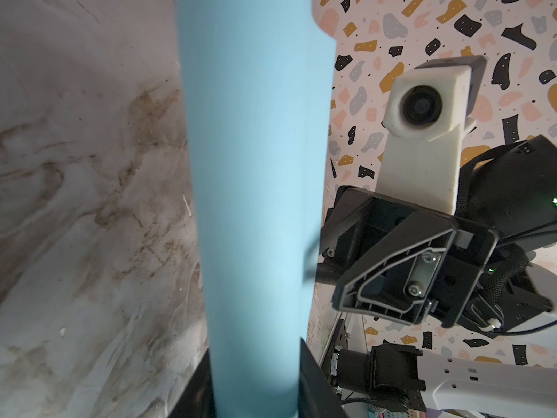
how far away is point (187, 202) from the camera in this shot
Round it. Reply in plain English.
Seen from the camera, point (187, 202) lies at a depth of 20 centimetres.
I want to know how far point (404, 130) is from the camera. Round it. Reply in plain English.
In camera coordinates, point (404, 130) has a depth of 15 centimetres.
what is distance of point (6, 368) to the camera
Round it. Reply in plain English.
The depth of point (6, 368) is 9 centimetres.
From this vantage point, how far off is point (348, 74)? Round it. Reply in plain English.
Relative to the camera, point (348, 74) sits at a depth of 63 centimetres.
